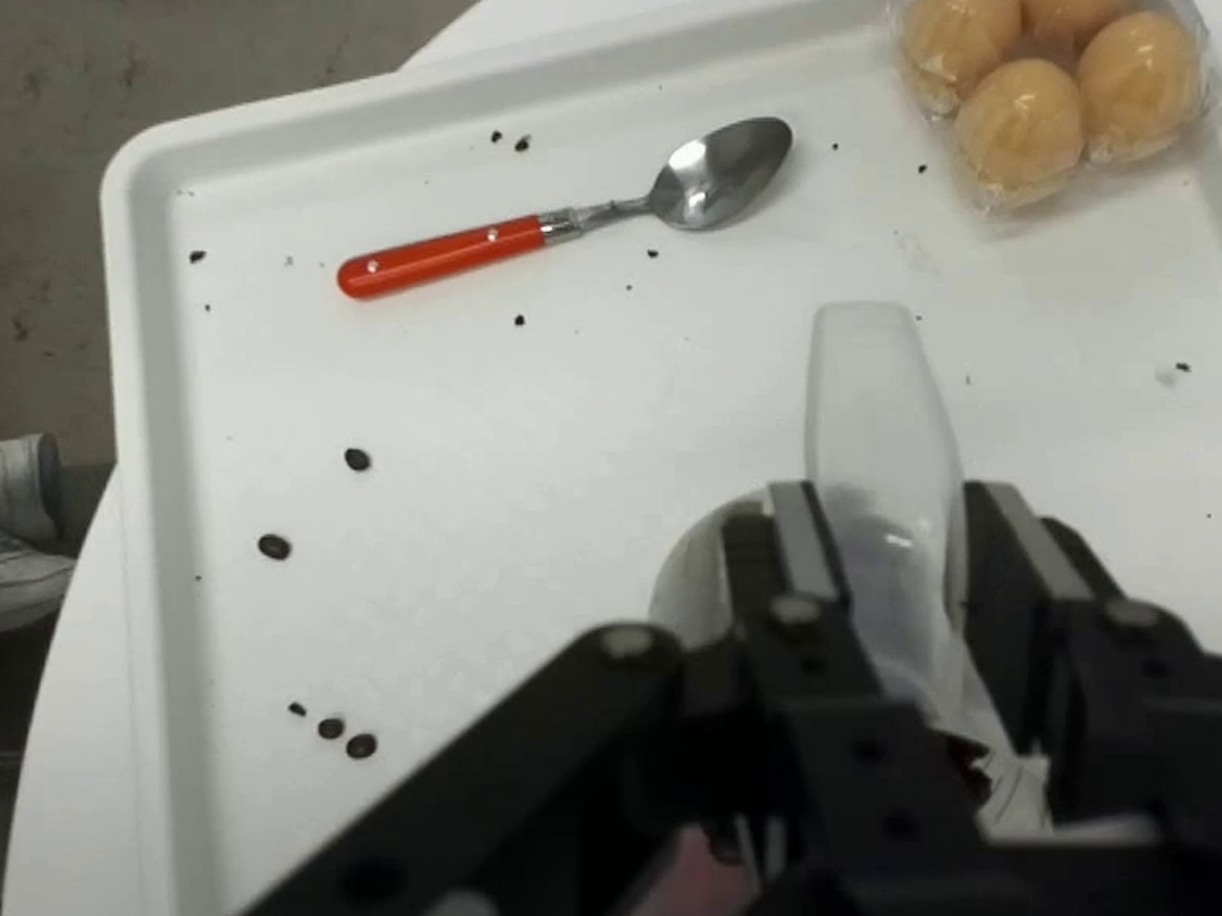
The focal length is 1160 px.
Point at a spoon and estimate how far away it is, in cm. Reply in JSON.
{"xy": [454, 253], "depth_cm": 46.3}
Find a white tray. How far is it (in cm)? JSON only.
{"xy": [147, 533], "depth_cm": 43.0}
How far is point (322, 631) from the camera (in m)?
0.428
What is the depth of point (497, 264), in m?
0.470
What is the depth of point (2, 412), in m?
1.279
